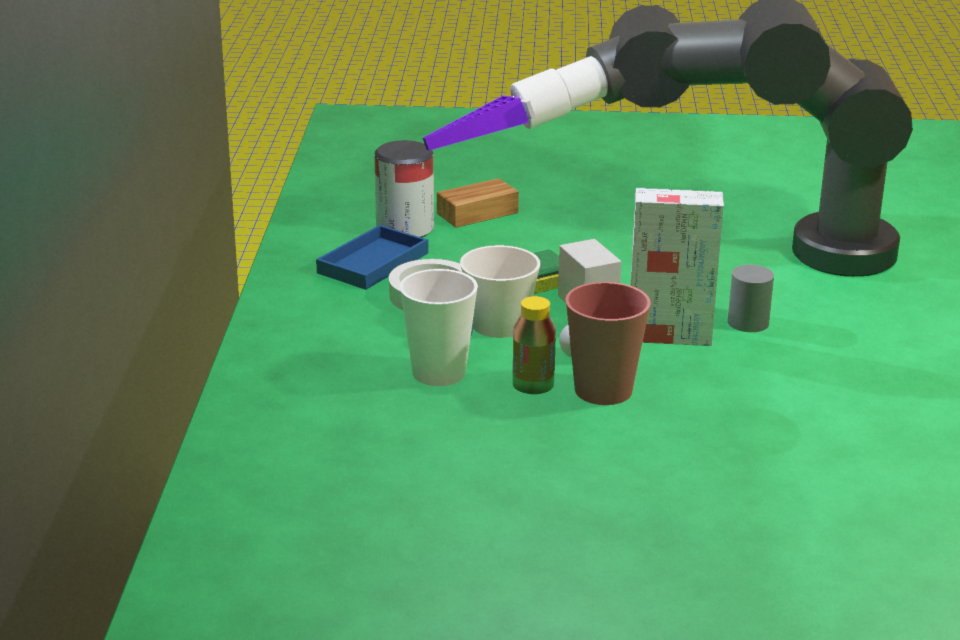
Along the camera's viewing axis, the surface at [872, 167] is 6.4 ft out.
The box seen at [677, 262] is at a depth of 5.9 ft.
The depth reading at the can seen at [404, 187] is 6.7 ft.
